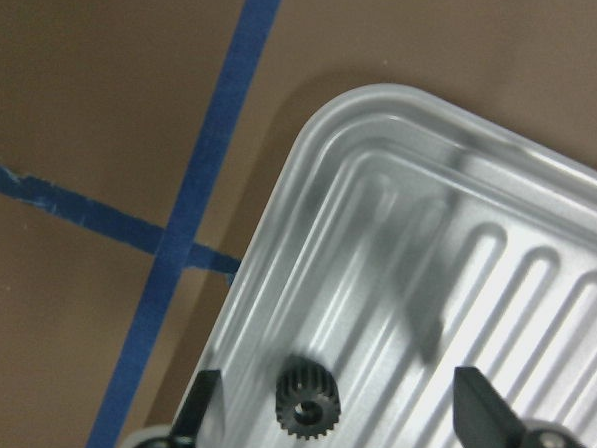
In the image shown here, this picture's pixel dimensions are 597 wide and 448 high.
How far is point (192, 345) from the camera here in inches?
6.25

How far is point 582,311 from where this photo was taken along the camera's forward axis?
152mm

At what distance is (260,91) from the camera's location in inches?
5.49

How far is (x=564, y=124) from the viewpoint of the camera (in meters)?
0.14

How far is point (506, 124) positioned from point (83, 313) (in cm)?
15.0

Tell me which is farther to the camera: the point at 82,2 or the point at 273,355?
the point at 273,355

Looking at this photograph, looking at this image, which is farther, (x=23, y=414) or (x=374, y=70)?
(x=23, y=414)

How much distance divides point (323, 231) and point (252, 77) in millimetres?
52

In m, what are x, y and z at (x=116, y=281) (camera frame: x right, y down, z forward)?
(-0.060, 0.019, 0.154)

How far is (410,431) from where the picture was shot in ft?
0.54

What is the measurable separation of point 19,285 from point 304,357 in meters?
0.10

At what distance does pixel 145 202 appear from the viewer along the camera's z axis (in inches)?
5.82

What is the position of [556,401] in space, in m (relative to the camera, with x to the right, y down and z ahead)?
(0.090, 0.062, 0.160)

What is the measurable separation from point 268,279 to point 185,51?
7.5 cm

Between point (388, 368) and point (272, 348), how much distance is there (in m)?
0.04

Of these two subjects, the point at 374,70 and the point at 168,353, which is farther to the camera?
the point at 168,353

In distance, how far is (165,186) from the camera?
0.15 metres

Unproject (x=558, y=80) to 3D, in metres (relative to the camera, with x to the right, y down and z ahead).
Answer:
(0.078, -0.043, 0.137)

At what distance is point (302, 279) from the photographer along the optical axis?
152 mm

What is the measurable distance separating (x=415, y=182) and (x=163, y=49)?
0.09m

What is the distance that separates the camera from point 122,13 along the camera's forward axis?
0.14m
